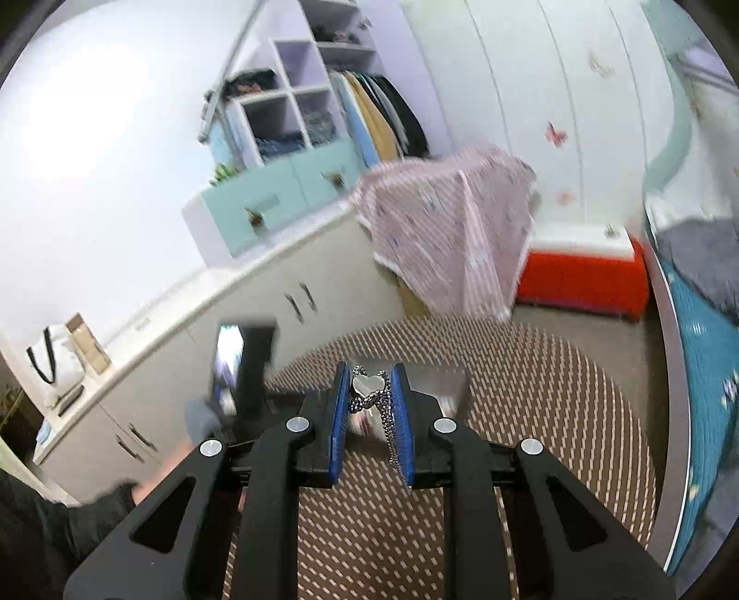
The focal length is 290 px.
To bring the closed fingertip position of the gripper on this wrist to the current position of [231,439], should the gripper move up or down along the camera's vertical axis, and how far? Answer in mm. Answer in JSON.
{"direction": "down", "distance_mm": 68}

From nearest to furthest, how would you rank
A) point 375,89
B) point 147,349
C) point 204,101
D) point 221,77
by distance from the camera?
point 147,349 → point 221,77 → point 204,101 → point 375,89

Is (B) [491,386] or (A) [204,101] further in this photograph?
(A) [204,101]

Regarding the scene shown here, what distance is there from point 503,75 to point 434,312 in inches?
50.12

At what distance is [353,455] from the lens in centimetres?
29.2

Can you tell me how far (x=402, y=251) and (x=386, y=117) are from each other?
69.5 centimetres

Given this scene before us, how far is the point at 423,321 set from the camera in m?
0.462

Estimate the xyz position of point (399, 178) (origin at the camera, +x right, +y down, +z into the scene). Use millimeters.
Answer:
(124, -479, 1037)

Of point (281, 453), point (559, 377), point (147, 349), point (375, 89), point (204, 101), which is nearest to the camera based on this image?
point (281, 453)

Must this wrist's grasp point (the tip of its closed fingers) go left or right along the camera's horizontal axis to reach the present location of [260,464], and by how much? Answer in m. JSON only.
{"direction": "left", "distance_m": 0.028}

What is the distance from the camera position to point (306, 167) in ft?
3.342

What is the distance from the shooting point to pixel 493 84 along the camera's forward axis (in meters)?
1.046

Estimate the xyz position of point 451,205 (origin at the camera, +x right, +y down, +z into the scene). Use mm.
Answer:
(290, -328, 912)

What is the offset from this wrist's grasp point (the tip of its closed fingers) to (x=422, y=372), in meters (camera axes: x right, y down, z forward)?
(0.059, 0.041, 0.172)

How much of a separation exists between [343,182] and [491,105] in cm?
91.0

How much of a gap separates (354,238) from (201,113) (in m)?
0.963

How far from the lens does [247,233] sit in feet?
2.948

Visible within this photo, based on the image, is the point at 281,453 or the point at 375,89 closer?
the point at 281,453

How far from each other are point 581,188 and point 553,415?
143.1 centimetres

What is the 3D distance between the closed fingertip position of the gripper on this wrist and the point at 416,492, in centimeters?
18.9

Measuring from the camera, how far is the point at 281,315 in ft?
3.055

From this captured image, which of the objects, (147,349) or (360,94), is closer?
(147,349)

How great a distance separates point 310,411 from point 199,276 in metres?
1.190

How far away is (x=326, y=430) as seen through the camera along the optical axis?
0.258ft

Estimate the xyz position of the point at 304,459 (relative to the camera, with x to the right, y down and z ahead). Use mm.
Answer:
(-17, 42, 67)

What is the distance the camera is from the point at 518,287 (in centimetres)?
132.5

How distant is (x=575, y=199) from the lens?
3.762 feet
